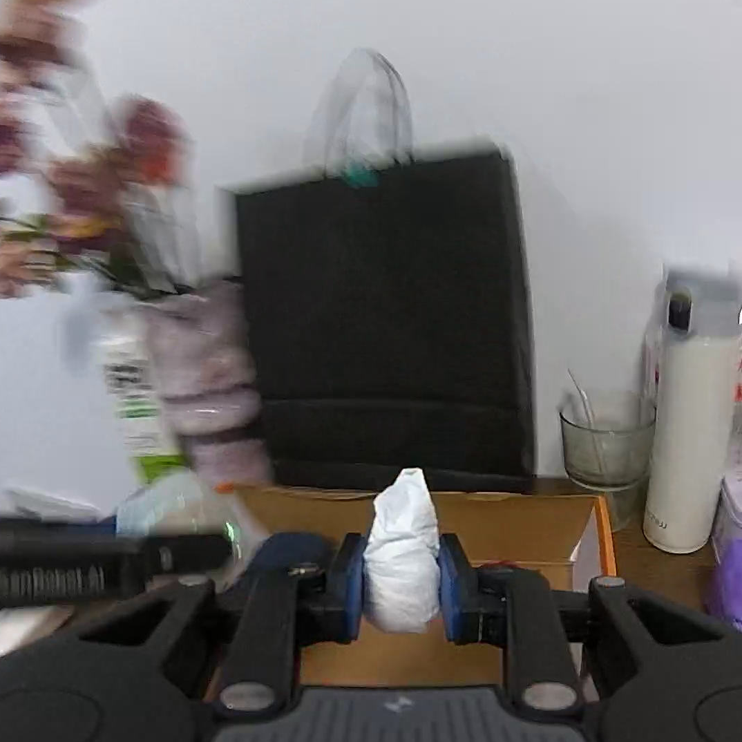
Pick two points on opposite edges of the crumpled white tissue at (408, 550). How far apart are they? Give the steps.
Real span ≈ 1.9 cm
Endpoints: (363, 550), (439, 550)
Apparent span = 439 - 363 = 76 px
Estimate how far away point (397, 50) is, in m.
0.38
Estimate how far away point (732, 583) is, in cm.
27.1
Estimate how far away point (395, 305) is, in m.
0.40
